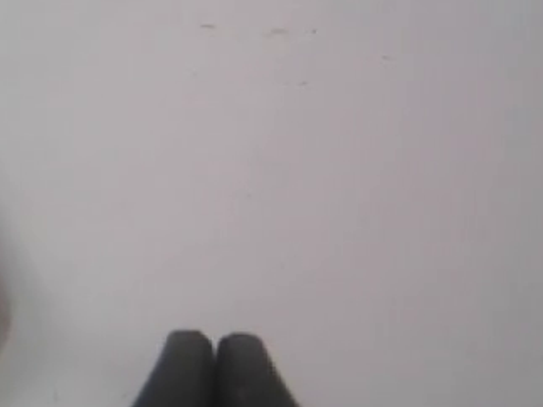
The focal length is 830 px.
What's the range from the camera to the spot at pixel (439,303)? [centimetres] No need to be exact. Return JSON.

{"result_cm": 31}

For the log: distance between the spot at pixel (330,42) and the spot at pixel (439,303)? [centimetres] No need to be exact. Return JSON.

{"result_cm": 10}

camera to the spot at pixel (51,347) distance pls
[centimetres] No need to be exact. Return JSON.

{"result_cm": 29}

How far is it from the spot at pixel (316,261) over to the spot at pixel (86,76)? [centimetres] No need to be exact. Return JSON.

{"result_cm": 11}

depth from camera for the spot at pixel (316,261)
[centimetres] No need to be exact. Return JSON.

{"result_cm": 31}

Depth of the spot at pixel (402,133) from the viewer? [centimetres] No need to be exact. Return JSON.

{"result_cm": 31}

Can you tell how far the spot at pixel (86,76) is from the camera? [centimetres] No need to be exact. Return JSON.

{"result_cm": 29}

